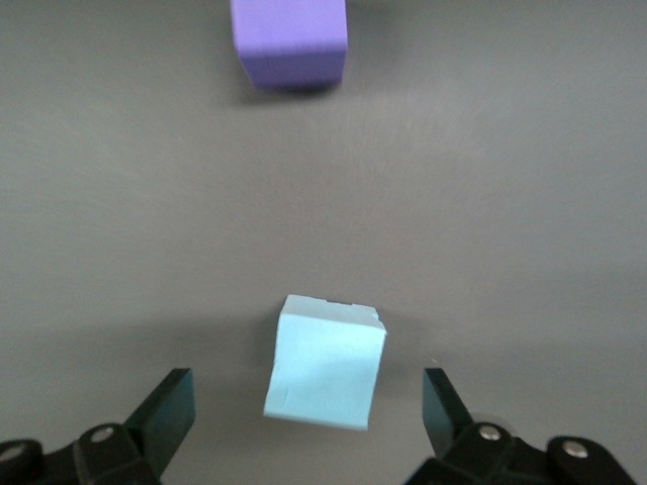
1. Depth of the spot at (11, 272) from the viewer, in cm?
27.5 centimeters
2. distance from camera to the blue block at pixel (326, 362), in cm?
21.2 centimeters
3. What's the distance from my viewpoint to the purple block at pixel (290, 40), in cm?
20.9 centimeters
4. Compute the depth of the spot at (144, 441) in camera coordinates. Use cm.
11.4 centimeters
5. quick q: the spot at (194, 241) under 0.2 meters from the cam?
nope
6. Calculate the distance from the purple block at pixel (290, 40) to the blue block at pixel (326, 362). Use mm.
174 millimeters
